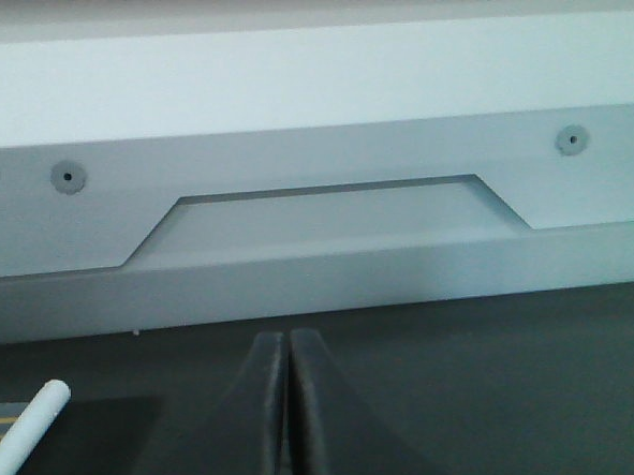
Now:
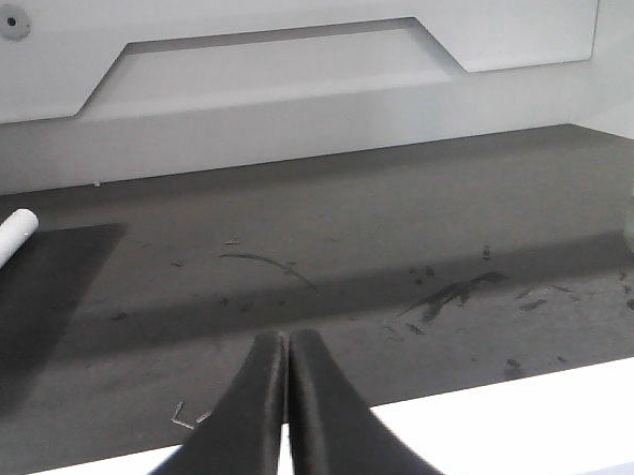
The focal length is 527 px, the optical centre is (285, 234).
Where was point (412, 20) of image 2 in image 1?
[472, 177]
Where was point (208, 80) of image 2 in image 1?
[258, 232]
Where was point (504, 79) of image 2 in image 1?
[571, 236]
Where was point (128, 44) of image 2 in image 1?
[180, 198]
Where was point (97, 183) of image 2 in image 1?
[136, 332]
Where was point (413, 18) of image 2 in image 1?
[473, 175]
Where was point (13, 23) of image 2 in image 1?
[69, 178]
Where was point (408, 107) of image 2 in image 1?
[466, 262]
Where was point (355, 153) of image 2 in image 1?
[410, 308]
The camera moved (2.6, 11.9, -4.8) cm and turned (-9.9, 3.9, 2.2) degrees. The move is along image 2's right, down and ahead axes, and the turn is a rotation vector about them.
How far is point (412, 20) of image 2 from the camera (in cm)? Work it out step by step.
In image 1: (472, 177)
Lens distortion: small
With the camera's turn undone = (472, 177) rotated by (9.9, -3.9, -2.2) degrees = (434, 78)
Parallax in y = 78 - 20 = 58 px
Pixels from centre = 78 - 234 = -156 px
Depth = (focal length × move down - pixels from centre × move ahead) / parallax = (527 × 11.9 - (-156) × (-4.8)) / 58 = (6271.3 - 748.8) / 58 = 5522.5 / 58 = 95.2 cm
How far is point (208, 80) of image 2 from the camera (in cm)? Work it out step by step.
In image 1: (258, 232)
Lens distortion: small
With the camera's turn undone = (258, 232) rotated by (9.9, -3.9, -2.2) degrees = (219, 141)
Parallax in y = 141 - 80 = 61 px
Pixels from centre = 141 - 234 = -93 px
Depth = (focal length × move down - pixels from centre × move ahead) / parallax = (527 × 11.9 - (-93) × (-4.8)) / 61 = (6271.3 - 446.4) / 61 = 5824.9 / 61 = 95.5 cm
